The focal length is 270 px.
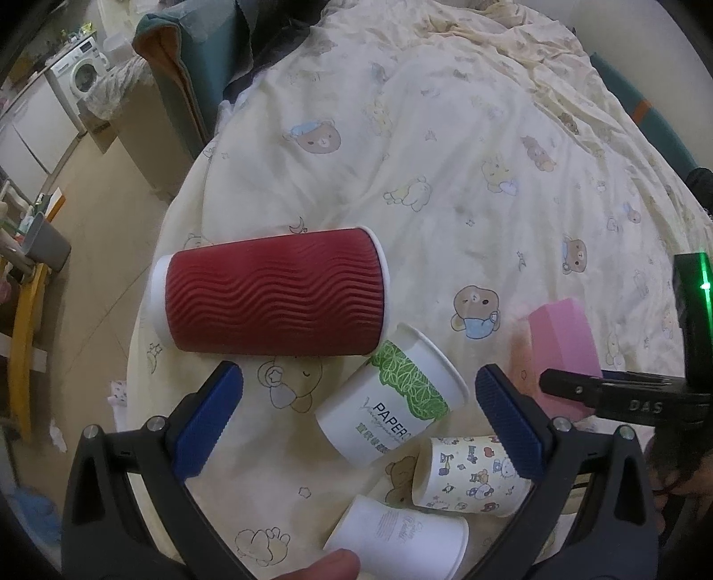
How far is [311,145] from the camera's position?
232 mm

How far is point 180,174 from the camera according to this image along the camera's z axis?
0.608 metres

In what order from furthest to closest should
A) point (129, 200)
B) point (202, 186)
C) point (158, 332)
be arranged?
point (129, 200) > point (202, 186) > point (158, 332)

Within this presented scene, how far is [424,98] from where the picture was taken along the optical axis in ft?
1.054

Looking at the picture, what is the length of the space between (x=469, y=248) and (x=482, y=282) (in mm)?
35

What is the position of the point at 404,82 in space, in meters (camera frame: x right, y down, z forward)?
(0.070, -0.306, 0.326)

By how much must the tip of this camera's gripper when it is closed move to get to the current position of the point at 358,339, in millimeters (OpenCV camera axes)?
(0, -6, 16)

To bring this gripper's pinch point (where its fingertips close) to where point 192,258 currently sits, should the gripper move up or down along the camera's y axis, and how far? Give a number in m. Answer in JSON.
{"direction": "up", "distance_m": 0.049}

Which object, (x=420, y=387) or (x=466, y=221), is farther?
(x=466, y=221)

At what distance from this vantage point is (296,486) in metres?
0.160

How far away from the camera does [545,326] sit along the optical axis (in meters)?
0.185

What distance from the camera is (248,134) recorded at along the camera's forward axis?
22.8cm

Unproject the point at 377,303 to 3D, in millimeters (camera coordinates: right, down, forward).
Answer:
(10, 9, 141)

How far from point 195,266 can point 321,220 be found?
126 mm

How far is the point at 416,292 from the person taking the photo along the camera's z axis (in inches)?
8.86

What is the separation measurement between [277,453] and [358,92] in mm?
385

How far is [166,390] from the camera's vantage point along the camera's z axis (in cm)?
13.7

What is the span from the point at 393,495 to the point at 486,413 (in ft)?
0.415

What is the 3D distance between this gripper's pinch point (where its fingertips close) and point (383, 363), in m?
0.028

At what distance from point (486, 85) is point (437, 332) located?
0.511 metres

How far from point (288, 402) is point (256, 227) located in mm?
132

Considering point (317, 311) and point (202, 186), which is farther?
point (202, 186)

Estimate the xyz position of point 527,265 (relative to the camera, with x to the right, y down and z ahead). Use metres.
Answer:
(0.176, -0.022, 0.246)

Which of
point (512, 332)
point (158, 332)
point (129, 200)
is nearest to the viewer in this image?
point (158, 332)

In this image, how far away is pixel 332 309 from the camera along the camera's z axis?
138mm

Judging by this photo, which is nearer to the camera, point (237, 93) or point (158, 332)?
point (158, 332)

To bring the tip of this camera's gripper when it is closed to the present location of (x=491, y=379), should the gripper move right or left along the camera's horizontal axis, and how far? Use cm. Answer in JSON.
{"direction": "right", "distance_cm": 5.2}
